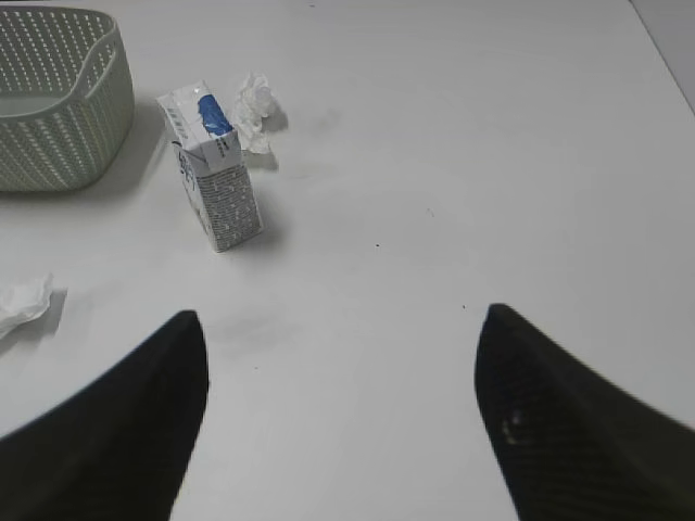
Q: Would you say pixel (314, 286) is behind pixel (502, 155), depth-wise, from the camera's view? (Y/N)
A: N
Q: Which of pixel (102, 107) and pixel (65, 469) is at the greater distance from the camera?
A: Probably pixel (102, 107).
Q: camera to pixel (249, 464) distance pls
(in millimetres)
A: Close to 315 millimeters.
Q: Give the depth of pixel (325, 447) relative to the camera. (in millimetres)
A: 318 millimeters or so.
